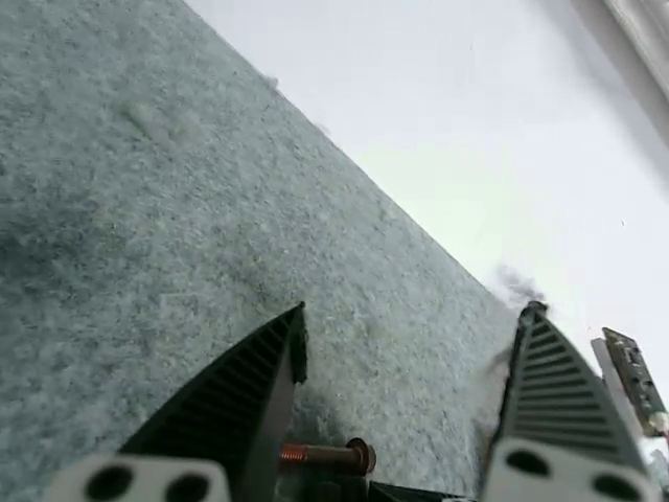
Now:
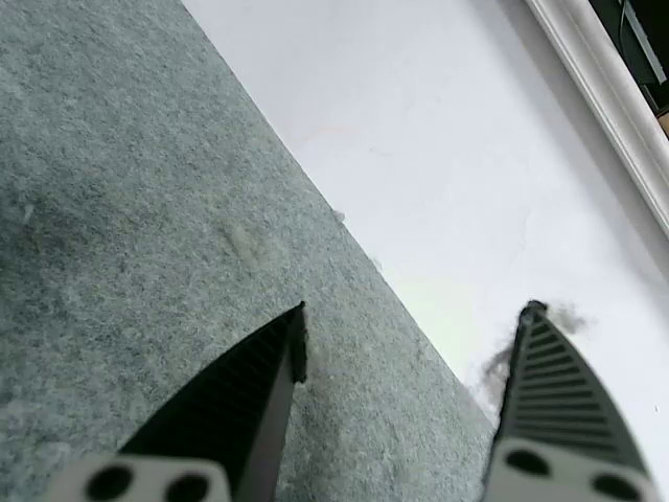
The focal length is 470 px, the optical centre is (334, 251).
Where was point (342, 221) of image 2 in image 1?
[275, 86]
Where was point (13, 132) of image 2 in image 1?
out of view
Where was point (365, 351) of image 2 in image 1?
[323, 220]
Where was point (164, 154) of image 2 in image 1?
[32, 35]
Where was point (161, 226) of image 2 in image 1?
[44, 119]
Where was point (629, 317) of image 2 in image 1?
[591, 130]
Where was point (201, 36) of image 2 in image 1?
out of view
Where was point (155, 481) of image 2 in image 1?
on the gripper
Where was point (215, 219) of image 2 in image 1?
[115, 102]
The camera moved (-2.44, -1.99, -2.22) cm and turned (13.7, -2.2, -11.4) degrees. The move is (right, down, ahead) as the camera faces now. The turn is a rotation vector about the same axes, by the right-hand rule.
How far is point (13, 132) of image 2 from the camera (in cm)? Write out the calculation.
Match in image 1: out of view, so can't triangulate
Depth: about 22.9 cm
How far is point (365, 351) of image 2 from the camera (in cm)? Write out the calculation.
Match in image 1: (323, 220)
Lens distortion: small
Corrected for the turn = (323, 220) rotated by (-13.7, 2.2, 11.4) degrees = (336, 333)
Shift in x = 336 - 365 = -29 px
Pixels from centre = 336 - 334 = 2 px
Depth = (focal length * move right - pixels from centre * move ahead) / shift = (470 * (-2.44) - 2 * (-2.22)) / (-29) = (-1146.8 - (-4.44)) / (-29) = -1142.36 / (-29) = 39.4 cm
